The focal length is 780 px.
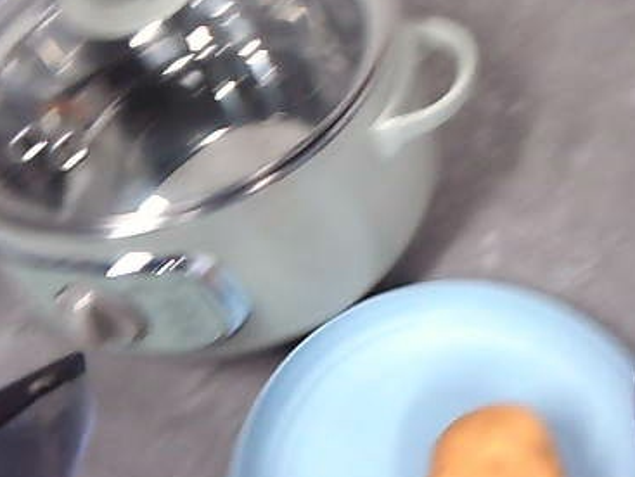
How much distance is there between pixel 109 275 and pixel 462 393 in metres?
0.179

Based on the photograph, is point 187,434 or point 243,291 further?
point 187,434

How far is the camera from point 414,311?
0.405 m

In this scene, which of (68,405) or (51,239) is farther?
(51,239)

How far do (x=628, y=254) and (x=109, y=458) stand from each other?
0.295 metres

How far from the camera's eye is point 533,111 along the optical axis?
0.485 metres

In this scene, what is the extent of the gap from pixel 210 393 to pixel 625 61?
0.329 m

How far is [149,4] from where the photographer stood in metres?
0.353

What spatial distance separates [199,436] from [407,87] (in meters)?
0.209

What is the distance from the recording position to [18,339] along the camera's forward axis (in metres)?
0.478

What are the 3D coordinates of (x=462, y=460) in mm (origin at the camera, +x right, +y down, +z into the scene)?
(59, 90, 314)

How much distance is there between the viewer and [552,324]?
0.382 metres

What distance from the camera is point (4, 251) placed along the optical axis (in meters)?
0.361

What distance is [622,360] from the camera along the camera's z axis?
14.17 inches

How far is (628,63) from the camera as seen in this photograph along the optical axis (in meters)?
0.488

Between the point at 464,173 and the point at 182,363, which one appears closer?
the point at 182,363

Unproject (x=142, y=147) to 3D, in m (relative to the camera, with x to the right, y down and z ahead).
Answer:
(-0.109, -0.057, 0.493)
